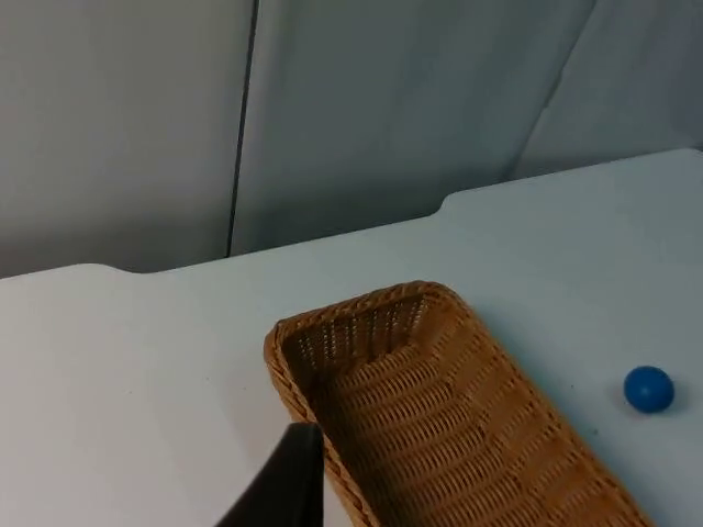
[INFO] 3D distance between the ball @ x=648, y=389 and the point at x=15, y=90: 59.1cm
[INFO] distance between the point at x=23, y=288 and the point at x=499, y=392: 42.5cm
[INFO] depth at the ball @ x=648, y=389: 62.7cm
[INFO] measured depth of the point at x=442, y=167: 82.6cm
[INFO] distance between the point at x=442, y=167 and the point at x=253, y=165: 25.9cm
[INFO] range to the point at x=15, y=90: 51.3cm
[INFO] depth reading for the point at x=499, y=392: 56.3cm
[INFO] the point at x=404, y=240 z distance from camera: 75.9cm
